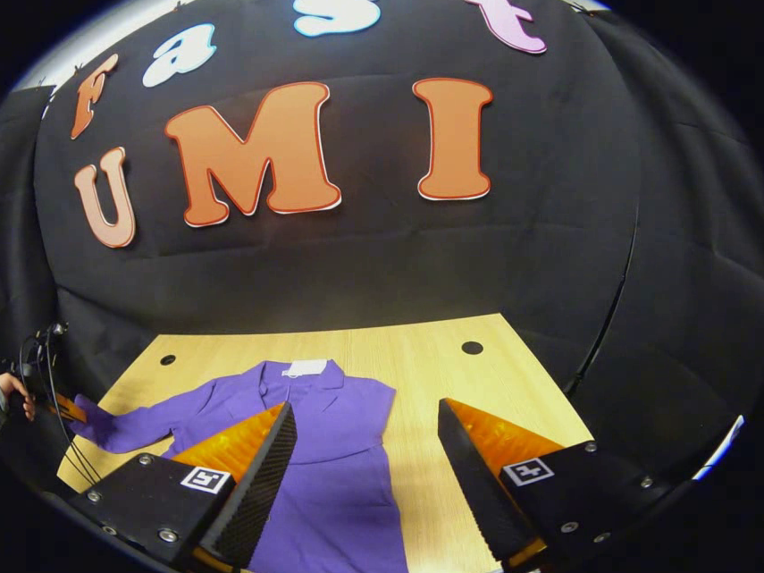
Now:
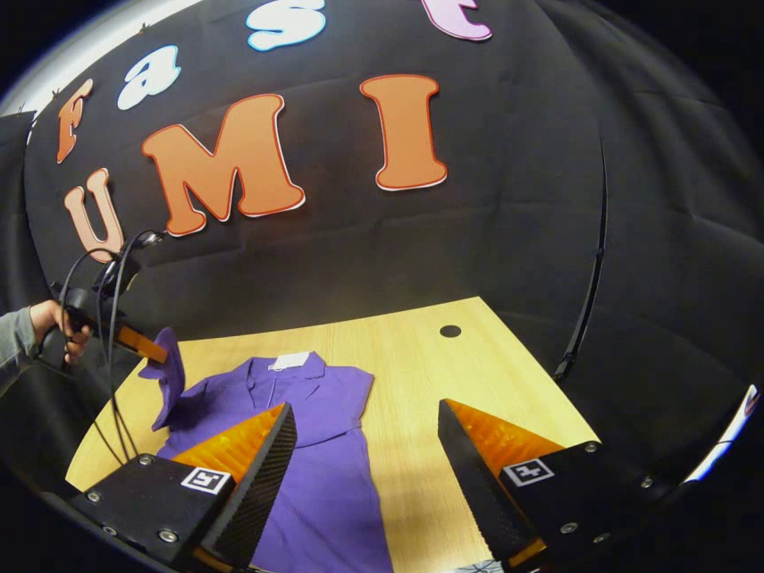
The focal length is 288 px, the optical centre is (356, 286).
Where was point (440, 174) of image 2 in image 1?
[483, 187]
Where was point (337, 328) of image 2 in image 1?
[356, 336]
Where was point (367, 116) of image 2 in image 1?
[416, 118]
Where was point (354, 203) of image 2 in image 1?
[391, 209]
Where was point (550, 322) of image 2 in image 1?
[565, 343]
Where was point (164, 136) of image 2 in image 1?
[191, 117]
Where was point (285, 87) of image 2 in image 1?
[331, 77]
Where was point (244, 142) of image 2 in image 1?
[280, 132]
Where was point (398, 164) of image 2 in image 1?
[443, 173]
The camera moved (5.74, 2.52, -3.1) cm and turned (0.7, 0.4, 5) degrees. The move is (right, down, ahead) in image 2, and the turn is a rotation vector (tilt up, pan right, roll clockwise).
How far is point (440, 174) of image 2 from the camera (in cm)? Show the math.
In image 1: (483, 187)
Lens distortion: too large to triangulate
Depth by eye ≈ 56.9 cm
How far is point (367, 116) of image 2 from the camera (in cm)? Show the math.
In image 1: (416, 118)
Lens distortion: too large to triangulate
Depth by eye ≈ 48.7 cm
